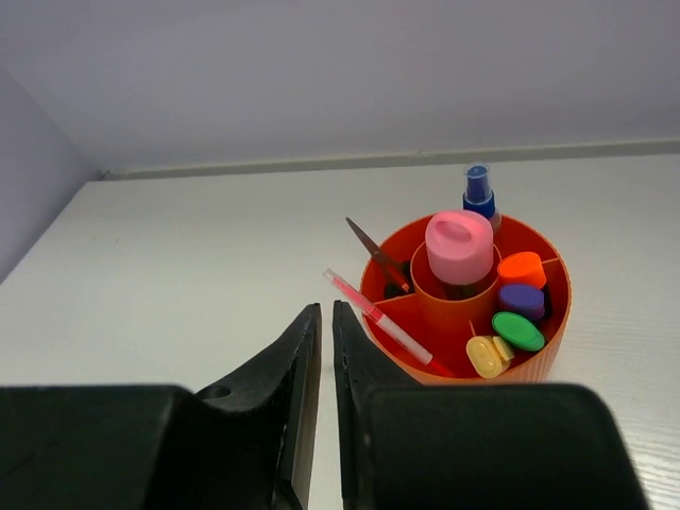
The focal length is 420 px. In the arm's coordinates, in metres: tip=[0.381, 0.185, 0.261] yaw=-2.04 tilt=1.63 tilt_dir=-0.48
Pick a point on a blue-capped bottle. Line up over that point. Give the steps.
Blue-capped bottle: at (478, 197)
Spot straight below the gripper: (428, 487)
Error right in the image: about 0.077 m
Error up in the image: about 0.139 m
Image right, in the arm's axes = (cos(yaw), sin(yaw)) = (cos(-2.04), sin(-2.04)) = (-0.452, -0.892)
Image up, in the arm's axes = (-sin(yaw), cos(yaw)) = (0.892, -0.452)
Move = error right * image right + error up * image up = 0.077 * (-0.452, -0.892) + 0.139 * (0.892, -0.452) = (0.089, -0.132) m
New position = tip + move = (0.381, 0.185) + (0.089, -0.132) = (0.470, 0.053) m
Length of the move = sqrt(0.089^2 + (-0.132)^2) = 0.159 m
Lined up to begin with (within 0.02 m)? 0.159 >= 0.02, so no
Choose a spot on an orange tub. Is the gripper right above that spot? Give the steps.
Orange tub: at (442, 324)
Spot straight below the gripper: (428, 487)
Error right in the image: about 0.035 m
Error up in the image: about 0.077 m
Image right, in the arm's axes = (cos(yaw), sin(yaw)) = (cos(-2.04), sin(-2.04)) = (-0.452, -0.892)
Image up, in the arm's axes = (-sin(yaw), cos(yaw)) = (0.892, -0.452)
Move = error right * image right + error up * image up = 0.035 * (-0.452, -0.892) + 0.077 * (0.892, -0.452) = (0.053, -0.066) m
New position = tip + move = (0.381, 0.185) + (0.053, -0.066) = (0.434, 0.119) m
Length of the move = sqrt(0.053^2 + (-0.066)^2) = 0.085 m
Lined up (within 0.02 m)? 0.085 >= 0.02, so no
